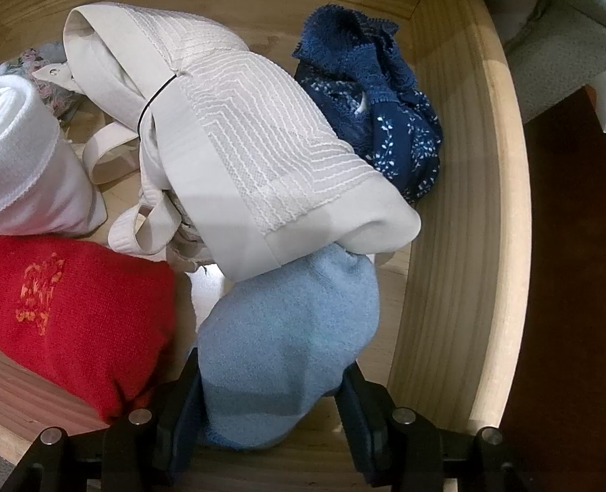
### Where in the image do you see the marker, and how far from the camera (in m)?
I can't tell, because I don't see any marker.

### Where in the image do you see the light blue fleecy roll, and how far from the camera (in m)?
[286, 338], 0.09 m

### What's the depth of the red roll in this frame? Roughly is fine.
0.10 m.

